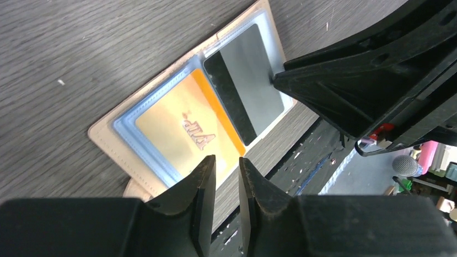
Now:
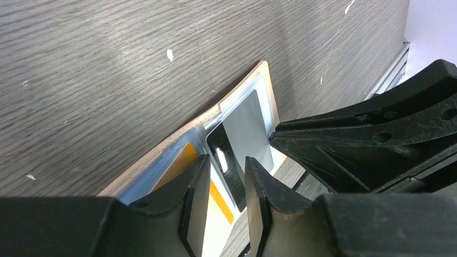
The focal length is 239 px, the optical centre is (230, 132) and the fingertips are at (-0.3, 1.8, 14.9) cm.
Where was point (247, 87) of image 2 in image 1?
[246, 20]
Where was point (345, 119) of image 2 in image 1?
[347, 47]
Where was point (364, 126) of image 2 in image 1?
[364, 53]
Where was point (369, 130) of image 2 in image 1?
[368, 55]
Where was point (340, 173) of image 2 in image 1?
[344, 108]
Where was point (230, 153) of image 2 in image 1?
[231, 88]
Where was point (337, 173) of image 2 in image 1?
[341, 110]
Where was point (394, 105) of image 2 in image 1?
[398, 22]
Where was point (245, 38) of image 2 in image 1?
out of view
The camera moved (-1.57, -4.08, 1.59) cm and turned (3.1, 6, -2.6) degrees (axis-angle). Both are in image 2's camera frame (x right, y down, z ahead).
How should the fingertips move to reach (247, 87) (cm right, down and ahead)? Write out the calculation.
Match in image 1: (246, 20)
Lens distortion: small
Corrected for the turn = (246, 20) rotated by (-3.1, -6, 2.6) degrees = (226, 36)
Parallax in y = 36 - 87 = -51 px
Pixels from centre = 36 - 132 = -96 px
Depth = (focal length * move down - pixels from centre * move ahead) / parallax = (239 * (-4.08) - (-96) * 1.59) / (-51) = (-975.12 - (-152.64)) / (-51) = -822.48 / (-51) = 16.1 cm
Right of the camera = (x - centre x) * depth / focal length = (247 - 230) * 16.1 / 239 = 1.1 cm
Down from the camera = (y - centre y) * depth / focal length = (87 - 132) * 16.1 / 239 = -3.0 cm
Offset = (right, down, depth) - fingertips = (1.1, -3.0, 16.1) - (-0.3, 1.8, 14.9) = (1.4, -4.8, 1.2) cm
Is that point where the fingertips would close? no
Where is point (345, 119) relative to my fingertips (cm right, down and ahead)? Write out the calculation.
Match in image 1: (347, 47)
Lens distortion: small
Corrected for the turn = (347, 47) rotated by (-3.1, -6, 2.6) degrees = (319, 69)
Parallax in y = 69 - 119 = -50 px
Pixels from centre = 69 - 132 = -63 px
Depth = (focal length * move down - pixels from centre * move ahead) / parallax = (239 * (-4.08) - (-63) * 1.59) / (-50) = (-975.12 - (-100.17)) / (-50) = -874.95 / (-50) = 17.5 cm
Right of the camera = (x - centre x) * depth / focal length = (345 - 230) * 17.5 / 239 = 8.4 cm
Down from the camera = (y - centre y) * depth / focal length = (119 - 132) * 17.5 / 239 = -1.0 cm
Offset = (right, down, depth) - fingertips = (8.4, -1.0, 17.5) - (-0.3, 1.8, 14.9) = (8.7, -2.8, 2.6) cm
Is that point where the fingertips would close? no
